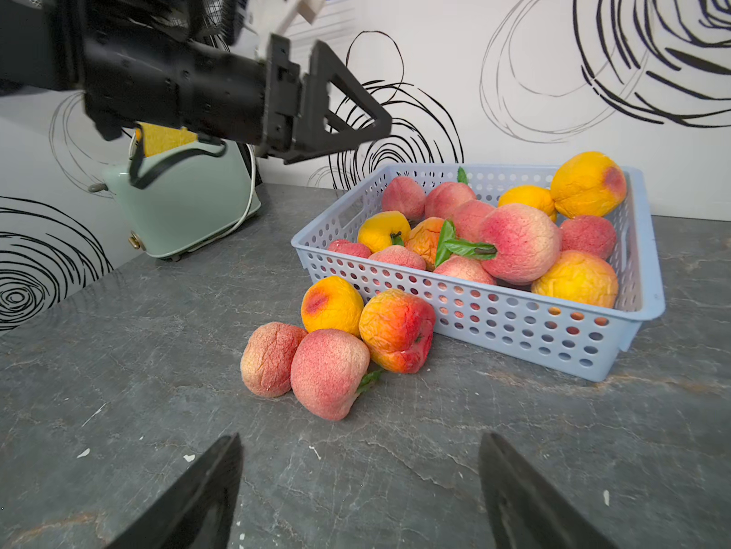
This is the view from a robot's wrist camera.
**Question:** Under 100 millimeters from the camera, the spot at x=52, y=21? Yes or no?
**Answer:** No

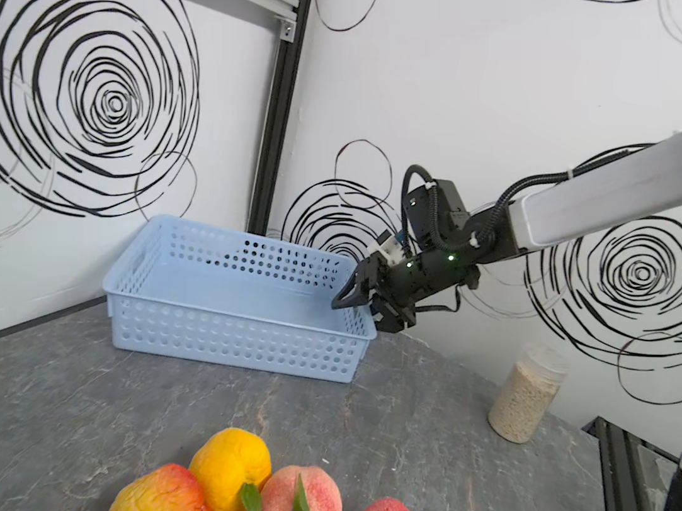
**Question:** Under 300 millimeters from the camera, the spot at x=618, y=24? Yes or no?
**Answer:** No

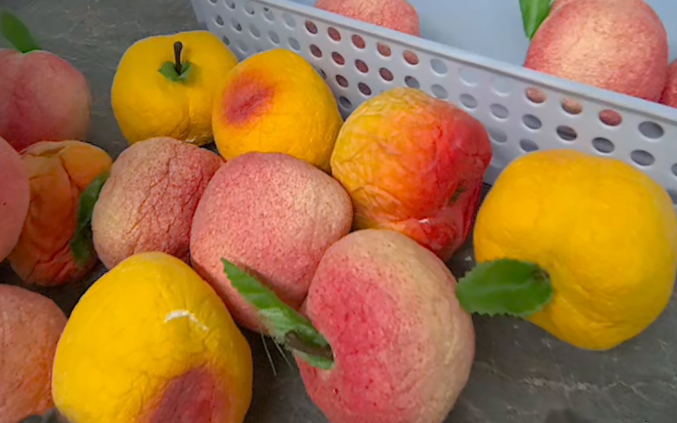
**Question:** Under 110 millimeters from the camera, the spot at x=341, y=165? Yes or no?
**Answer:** No

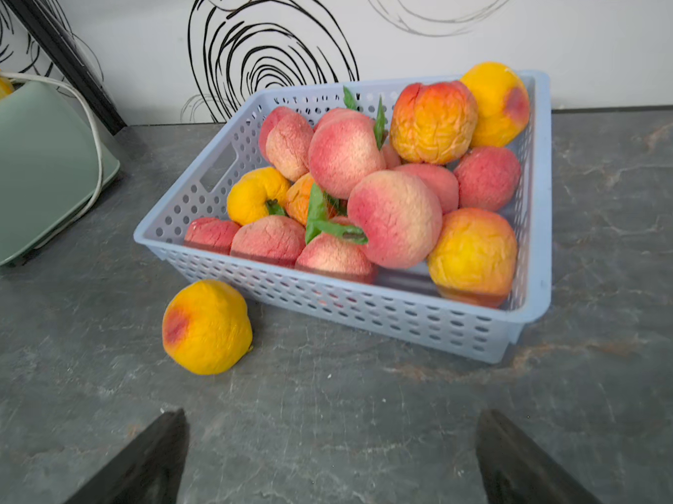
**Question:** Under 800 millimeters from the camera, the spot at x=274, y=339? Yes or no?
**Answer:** Yes

